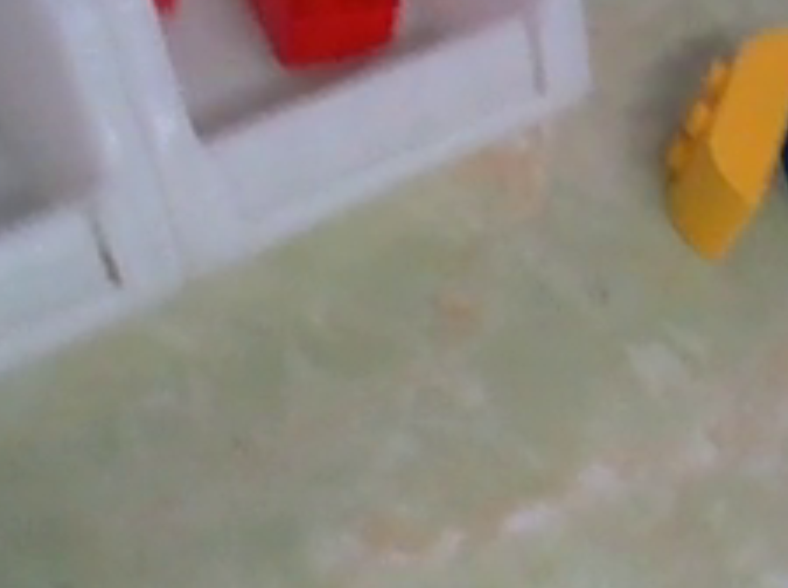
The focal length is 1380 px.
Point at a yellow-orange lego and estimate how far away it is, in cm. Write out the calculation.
Position in the image: (723, 159)
Endpoints: (684, 236), (787, 30)
Apparent span = sqrt((787 - 684)^2 + (236 - 30)^2) = 230 px
True span ≈ 6.5 cm
Depth = focal length * true span / apparent span = 1380 * 6.5 / 230 = 39.0 cm
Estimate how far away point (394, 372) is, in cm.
34.8
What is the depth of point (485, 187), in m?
0.38
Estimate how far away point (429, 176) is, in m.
0.37
